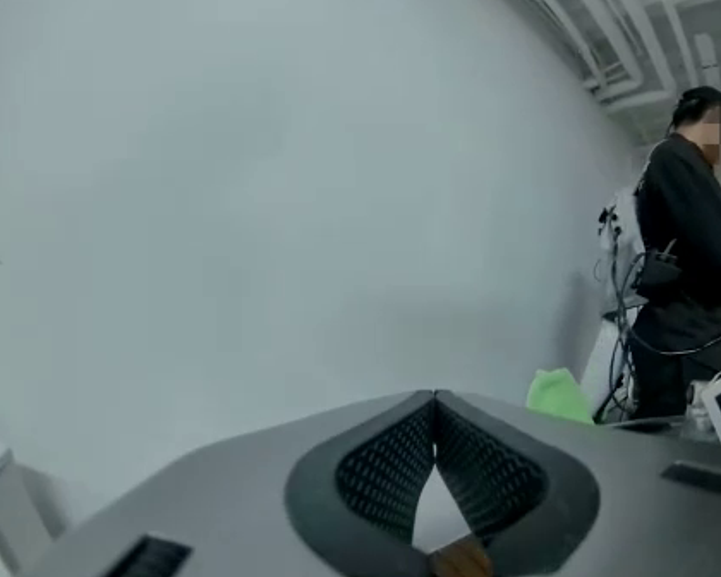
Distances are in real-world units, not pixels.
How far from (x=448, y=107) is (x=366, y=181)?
401 mm

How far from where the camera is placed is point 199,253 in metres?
0.513

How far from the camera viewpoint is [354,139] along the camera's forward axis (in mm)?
591

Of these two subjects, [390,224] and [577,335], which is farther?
[577,335]

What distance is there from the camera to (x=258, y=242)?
550mm

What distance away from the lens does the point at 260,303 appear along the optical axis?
1.842 feet

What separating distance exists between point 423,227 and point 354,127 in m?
0.316

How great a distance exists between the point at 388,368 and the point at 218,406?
0.410 metres

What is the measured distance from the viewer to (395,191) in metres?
0.638

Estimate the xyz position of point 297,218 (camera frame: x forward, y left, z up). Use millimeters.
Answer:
(571, 142, 151)

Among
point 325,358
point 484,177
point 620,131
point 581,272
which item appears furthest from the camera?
point 620,131

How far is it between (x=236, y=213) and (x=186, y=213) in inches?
4.06

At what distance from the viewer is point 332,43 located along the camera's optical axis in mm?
538

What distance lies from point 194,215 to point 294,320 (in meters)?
0.302

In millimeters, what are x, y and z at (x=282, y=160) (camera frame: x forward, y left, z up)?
(546, 183, 278)

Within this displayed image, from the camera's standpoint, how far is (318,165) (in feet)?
1.876

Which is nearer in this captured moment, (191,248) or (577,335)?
(191,248)

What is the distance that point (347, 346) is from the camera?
24.78 inches

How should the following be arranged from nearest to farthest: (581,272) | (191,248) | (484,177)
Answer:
(191,248), (484,177), (581,272)

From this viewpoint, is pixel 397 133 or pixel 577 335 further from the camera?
pixel 577 335

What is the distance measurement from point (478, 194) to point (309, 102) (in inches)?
21.90

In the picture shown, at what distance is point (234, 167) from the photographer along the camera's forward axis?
51.6 cm

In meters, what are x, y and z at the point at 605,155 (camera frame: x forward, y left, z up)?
(1.089, -1.576, 0.889)
